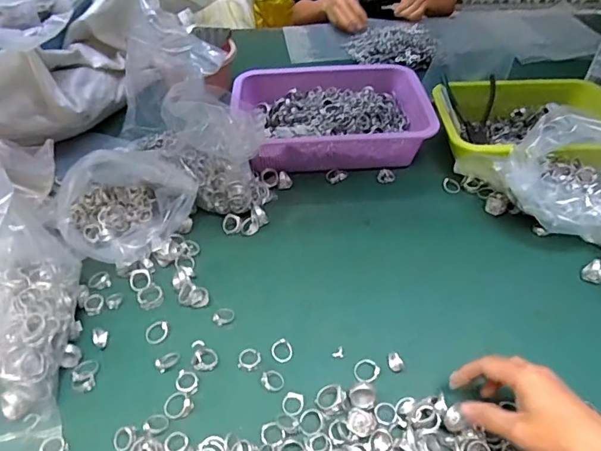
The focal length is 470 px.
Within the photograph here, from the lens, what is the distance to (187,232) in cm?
63.2

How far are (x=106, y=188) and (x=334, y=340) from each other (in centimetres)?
36.5

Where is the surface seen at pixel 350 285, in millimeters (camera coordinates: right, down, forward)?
(60, 72, 565)

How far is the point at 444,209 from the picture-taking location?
0.658 meters

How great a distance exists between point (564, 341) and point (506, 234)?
0.153 meters

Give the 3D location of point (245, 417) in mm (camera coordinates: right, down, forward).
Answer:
(-52, 181, 443)

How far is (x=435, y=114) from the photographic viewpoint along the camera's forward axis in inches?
27.64

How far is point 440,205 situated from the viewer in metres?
0.664

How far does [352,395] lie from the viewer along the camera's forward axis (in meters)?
0.451

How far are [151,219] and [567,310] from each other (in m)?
0.525

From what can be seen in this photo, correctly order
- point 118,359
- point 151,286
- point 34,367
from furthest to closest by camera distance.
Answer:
1. point 151,286
2. point 118,359
3. point 34,367

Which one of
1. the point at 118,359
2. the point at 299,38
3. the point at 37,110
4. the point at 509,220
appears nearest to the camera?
the point at 118,359

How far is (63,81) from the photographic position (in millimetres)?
748

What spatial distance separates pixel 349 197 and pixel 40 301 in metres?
0.408

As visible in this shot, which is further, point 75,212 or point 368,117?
point 368,117

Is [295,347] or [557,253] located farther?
[557,253]

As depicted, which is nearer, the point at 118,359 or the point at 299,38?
the point at 118,359

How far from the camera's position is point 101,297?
0.551 metres

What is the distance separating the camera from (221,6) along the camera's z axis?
182.8cm

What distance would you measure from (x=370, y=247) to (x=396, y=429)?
0.240 meters

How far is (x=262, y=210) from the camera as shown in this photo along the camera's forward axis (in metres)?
0.640

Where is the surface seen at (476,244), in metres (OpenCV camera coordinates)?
(0.229, 0.024, 0.613)

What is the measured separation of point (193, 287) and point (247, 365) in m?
0.118
